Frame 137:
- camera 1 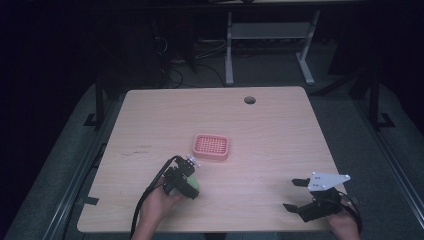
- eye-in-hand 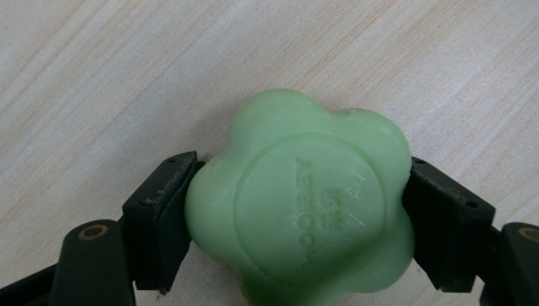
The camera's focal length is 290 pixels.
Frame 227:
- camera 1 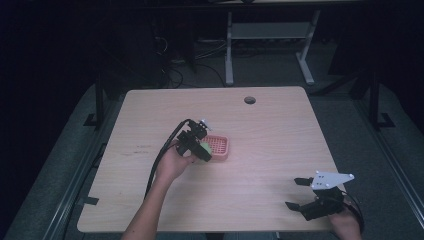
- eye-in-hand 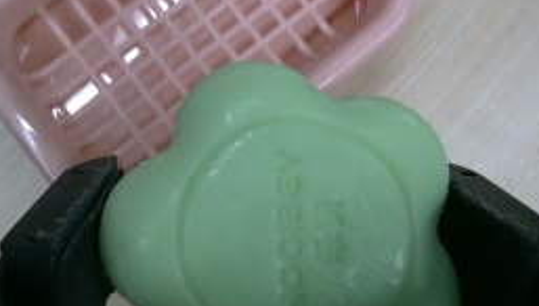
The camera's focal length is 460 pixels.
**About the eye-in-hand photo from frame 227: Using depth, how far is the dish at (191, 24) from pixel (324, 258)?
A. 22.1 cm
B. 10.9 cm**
B.

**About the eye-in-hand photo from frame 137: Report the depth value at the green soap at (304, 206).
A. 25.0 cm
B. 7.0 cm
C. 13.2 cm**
B.

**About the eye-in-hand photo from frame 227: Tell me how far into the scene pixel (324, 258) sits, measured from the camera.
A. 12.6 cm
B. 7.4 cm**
B.

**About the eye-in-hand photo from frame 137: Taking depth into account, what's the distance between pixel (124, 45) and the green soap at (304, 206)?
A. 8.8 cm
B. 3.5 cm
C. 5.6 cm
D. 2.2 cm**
A.

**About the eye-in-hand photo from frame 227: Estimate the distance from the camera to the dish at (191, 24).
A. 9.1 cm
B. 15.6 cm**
B.

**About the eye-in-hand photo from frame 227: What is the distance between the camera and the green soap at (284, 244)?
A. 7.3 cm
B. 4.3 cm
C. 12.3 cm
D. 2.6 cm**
A.

